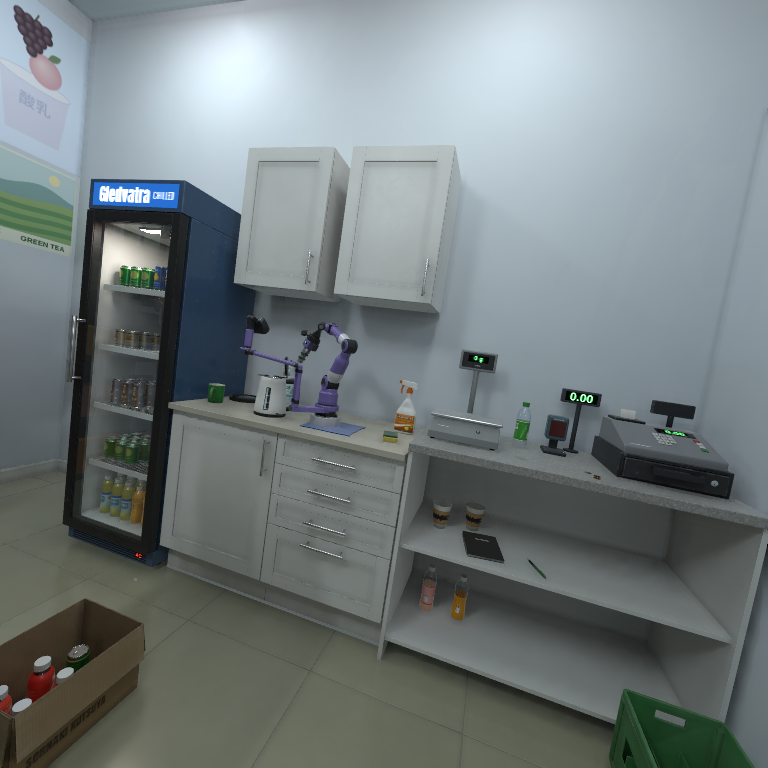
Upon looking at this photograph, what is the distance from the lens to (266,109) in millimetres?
2323

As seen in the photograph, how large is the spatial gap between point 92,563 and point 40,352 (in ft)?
5.637

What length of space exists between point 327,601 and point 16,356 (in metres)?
2.733

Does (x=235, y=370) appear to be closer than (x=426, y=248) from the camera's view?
No

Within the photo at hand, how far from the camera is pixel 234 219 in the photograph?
2073 millimetres

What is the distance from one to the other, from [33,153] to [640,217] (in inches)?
146.10

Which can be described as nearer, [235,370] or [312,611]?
[312,611]

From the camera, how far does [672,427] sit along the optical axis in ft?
5.830

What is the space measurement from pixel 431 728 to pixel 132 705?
1.027m

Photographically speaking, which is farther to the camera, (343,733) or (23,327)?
(23,327)

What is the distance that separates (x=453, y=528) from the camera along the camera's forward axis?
5.814ft

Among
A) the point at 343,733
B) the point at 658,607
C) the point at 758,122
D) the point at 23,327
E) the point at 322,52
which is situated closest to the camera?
the point at 343,733

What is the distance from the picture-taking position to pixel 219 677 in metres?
1.402

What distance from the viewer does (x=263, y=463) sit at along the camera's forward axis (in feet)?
5.507

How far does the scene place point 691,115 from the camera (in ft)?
5.614

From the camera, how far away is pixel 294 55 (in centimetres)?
225.7

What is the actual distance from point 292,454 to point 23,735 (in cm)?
106.7

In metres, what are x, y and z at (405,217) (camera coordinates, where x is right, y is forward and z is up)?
(0.102, 1.775, 0.792)

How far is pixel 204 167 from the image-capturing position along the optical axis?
2468 mm

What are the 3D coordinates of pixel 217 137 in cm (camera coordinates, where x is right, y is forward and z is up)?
(-108.4, 243.1, 160.5)

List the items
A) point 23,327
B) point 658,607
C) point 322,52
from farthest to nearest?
point 23,327 > point 322,52 > point 658,607

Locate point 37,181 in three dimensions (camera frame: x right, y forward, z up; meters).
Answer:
(-2.356, 2.538, 1.377)

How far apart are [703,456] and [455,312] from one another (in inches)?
48.17
